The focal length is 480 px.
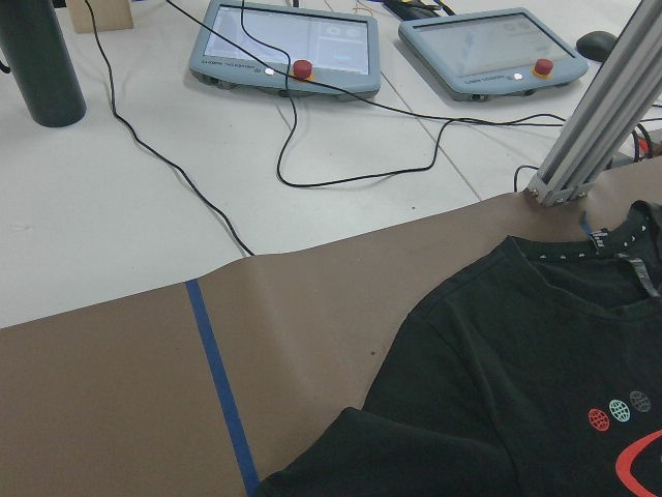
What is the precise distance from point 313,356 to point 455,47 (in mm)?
686

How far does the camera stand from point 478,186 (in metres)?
0.686

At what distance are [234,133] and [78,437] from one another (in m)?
0.471

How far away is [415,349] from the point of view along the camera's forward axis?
39.7cm

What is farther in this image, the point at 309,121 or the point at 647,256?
the point at 309,121

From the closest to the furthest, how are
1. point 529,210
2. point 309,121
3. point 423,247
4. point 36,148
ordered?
point 423,247, point 529,210, point 36,148, point 309,121

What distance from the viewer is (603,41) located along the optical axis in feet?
3.074

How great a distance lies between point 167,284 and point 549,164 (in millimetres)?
424

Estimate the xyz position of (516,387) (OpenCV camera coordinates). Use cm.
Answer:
(14.8, 10.9, 38.5)

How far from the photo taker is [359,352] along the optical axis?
1.291 ft

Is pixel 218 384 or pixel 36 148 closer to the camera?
pixel 218 384

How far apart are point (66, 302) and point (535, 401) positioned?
456mm

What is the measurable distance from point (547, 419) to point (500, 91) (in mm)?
587

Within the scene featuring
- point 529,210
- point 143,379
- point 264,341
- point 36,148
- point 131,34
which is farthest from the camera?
point 131,34

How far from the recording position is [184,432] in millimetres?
339

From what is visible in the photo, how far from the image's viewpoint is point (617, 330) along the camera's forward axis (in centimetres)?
43.0

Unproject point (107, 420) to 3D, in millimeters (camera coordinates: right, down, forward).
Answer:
(-157, 119, 337)

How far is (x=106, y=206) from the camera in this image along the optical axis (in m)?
0.581

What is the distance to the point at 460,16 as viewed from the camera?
3.005ft

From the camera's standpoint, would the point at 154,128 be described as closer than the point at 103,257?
No

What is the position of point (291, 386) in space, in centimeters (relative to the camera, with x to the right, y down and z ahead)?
(-3.1, 10.4, 36.9)

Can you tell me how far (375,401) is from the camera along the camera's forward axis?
0.370m

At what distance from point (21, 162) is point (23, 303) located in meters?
0.218
